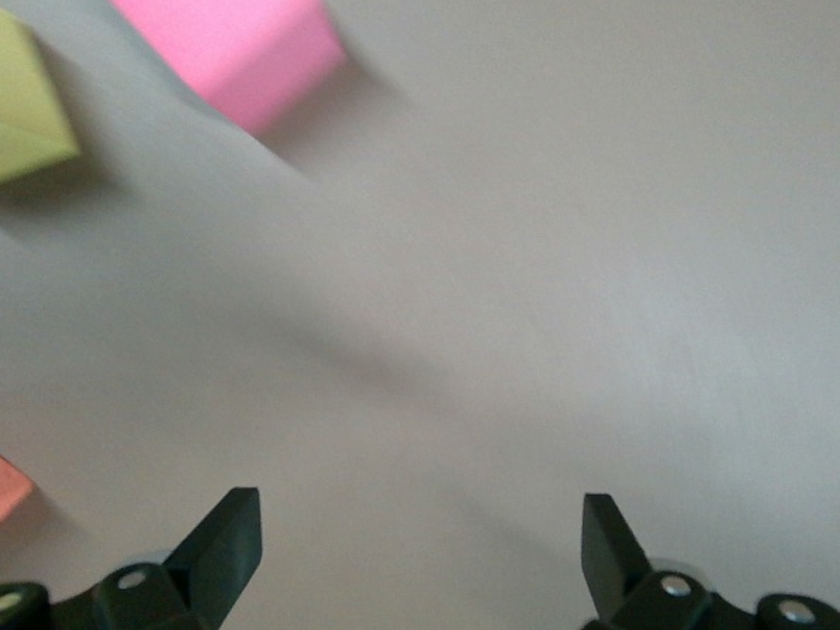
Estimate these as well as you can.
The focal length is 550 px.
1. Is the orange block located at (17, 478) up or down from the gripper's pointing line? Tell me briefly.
It's down in the gripper's frame.
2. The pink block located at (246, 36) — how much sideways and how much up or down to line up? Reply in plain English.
Needs 66 millimeters to the left and 160 millimeters up to point at the pink block located at (246, 36).
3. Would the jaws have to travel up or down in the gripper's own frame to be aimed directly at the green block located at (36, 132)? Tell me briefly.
You'd move up.
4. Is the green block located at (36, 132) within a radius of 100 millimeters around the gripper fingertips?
No.
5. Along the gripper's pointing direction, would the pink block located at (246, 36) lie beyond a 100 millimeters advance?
No.
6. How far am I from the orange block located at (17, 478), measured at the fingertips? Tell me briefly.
232 millimeters from the fingertips.
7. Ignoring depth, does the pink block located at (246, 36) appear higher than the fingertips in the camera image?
Yes.
